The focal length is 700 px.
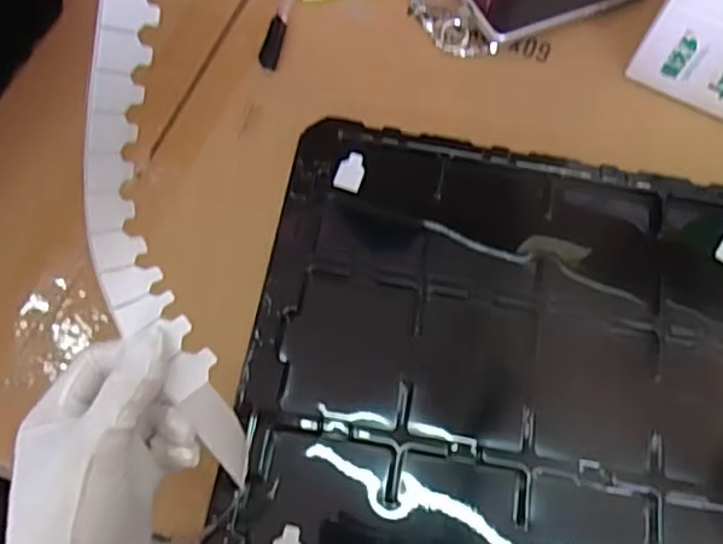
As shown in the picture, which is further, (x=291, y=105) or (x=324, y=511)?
(x=291, y=105)

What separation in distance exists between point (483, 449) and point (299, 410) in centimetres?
11.9

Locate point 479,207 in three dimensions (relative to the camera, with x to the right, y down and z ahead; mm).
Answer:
(85, -46, 496)

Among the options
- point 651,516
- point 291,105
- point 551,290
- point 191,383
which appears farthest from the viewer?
point 291,105

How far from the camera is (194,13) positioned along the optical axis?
564 mm

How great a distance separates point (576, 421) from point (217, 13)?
1.395 feet

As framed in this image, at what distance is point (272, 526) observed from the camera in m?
0.429

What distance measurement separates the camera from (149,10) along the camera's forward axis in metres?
0.337

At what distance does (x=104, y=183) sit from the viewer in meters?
0.352

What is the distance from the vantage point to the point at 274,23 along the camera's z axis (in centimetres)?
54.3

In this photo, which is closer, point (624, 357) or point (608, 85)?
point (624, 357)

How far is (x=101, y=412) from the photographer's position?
1.026 ft

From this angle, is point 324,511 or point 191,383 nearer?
point 191,383

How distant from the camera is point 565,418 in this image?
17.81 inches

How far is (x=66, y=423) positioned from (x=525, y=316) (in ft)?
0.948

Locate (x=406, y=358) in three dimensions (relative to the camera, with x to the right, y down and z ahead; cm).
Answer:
(3.0, 5.7, 46.6)

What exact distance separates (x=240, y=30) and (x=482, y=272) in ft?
0.878

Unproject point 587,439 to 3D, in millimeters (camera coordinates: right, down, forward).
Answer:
(145, 107, 447)

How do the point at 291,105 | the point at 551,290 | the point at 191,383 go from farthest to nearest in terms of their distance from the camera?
1. the point at 291,105
2. the point at 551,290
3. the point at 191,383

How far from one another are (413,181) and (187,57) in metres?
0.211

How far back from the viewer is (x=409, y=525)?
428mm

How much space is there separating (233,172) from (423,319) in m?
0.172

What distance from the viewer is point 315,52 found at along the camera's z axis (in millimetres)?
542
